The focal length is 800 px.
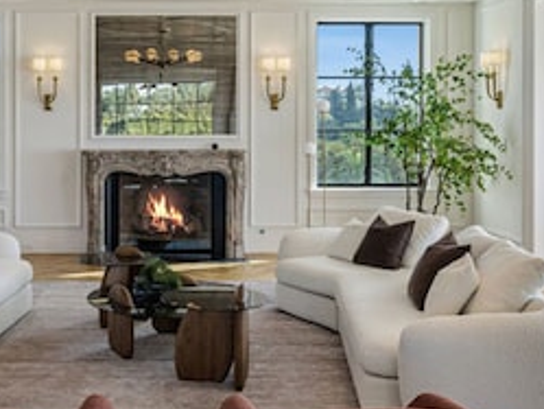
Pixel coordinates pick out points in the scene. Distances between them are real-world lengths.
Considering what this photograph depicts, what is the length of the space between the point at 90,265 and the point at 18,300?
261cm

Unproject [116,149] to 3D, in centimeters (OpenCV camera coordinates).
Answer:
(-173, -61, 873)

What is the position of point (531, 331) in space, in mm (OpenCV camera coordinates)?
(1127, 553, 3725)

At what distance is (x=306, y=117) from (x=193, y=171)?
147 cm

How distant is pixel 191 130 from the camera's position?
9.02 metres

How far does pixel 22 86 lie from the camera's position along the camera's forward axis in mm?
8744

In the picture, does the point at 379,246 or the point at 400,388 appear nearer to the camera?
the point at 400,388

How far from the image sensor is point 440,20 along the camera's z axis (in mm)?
9339

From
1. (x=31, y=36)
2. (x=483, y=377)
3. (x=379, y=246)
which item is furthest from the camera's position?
(x=31, y=36)

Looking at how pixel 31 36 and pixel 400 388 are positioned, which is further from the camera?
pixel 31 36

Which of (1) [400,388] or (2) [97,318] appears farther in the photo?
(2) [97,318]

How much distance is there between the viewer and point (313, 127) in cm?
923

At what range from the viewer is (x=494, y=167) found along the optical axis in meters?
8.53

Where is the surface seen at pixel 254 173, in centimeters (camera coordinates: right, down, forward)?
(-22, -35, 912)

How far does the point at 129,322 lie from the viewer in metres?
4.90

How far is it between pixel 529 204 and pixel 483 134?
3.18 feet

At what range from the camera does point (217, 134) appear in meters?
9.05

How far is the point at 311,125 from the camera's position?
363 inches

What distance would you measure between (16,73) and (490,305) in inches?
253

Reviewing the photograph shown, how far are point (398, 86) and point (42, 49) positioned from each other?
160 inches

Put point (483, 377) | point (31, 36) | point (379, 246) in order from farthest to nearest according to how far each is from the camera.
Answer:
point (31, 36)
point (379, 246)
point (483, 377)

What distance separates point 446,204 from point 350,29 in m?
2.26

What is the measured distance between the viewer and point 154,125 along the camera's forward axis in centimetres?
895
